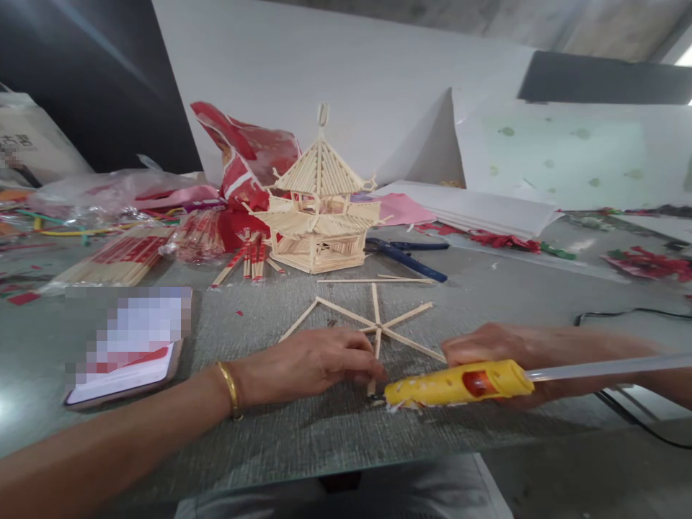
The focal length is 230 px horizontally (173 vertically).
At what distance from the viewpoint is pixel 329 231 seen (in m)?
0.315

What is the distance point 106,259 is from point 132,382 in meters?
0.275

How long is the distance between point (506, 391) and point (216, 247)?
44.5cm

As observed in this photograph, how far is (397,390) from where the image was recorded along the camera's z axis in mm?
183

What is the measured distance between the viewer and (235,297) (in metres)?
0.318

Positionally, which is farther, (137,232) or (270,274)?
(137,232)

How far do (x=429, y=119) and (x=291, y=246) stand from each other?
2.747 feet

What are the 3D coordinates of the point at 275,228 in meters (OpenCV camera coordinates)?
(-0.106, -0.062, 0.334)

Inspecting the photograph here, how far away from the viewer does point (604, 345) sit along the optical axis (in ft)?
0.552

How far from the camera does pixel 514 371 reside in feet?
0.474

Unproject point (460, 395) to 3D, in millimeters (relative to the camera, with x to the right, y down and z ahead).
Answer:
(75, 119, 155)

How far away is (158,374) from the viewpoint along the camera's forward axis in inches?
8.24

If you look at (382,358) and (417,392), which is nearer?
(417,392)

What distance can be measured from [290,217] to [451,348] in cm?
29.7

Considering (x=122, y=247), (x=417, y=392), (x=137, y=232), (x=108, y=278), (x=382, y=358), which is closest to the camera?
(x=417, y=392)

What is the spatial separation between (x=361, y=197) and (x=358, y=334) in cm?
68.9

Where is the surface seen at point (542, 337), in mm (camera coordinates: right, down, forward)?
(145, 77, 175)

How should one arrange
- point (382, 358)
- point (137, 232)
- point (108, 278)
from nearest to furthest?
point (382, 358) < point (108, 278) < point (137, 232)

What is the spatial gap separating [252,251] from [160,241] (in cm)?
16.3

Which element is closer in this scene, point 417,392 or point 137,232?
point 417,392

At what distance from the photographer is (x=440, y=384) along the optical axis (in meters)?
0.163

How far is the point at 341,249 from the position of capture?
43.8 centimetres

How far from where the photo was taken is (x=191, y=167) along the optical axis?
73.8 cm
